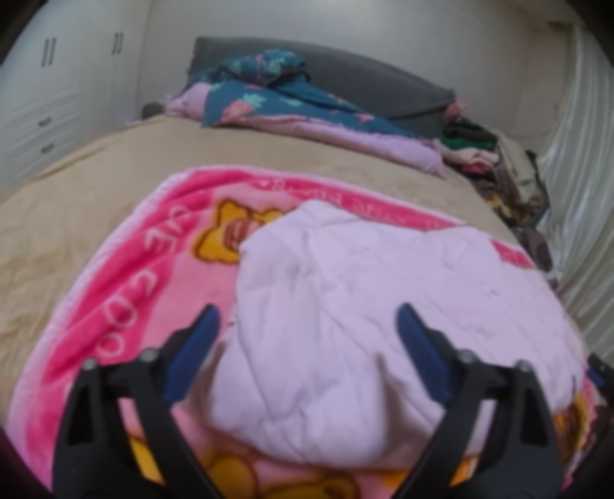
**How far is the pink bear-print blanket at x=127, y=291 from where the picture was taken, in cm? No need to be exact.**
21 cm

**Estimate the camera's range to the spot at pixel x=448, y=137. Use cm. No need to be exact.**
145 cm

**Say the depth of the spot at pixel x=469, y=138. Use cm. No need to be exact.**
127 cm

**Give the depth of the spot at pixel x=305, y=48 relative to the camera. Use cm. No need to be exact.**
137 cm

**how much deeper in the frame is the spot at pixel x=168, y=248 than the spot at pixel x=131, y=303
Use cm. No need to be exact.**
8 cm

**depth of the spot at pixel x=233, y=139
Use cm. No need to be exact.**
83 cm

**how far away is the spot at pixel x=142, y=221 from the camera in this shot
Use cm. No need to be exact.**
31 cm

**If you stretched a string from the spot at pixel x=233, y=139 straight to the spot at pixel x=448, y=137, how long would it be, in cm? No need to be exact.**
157 cm

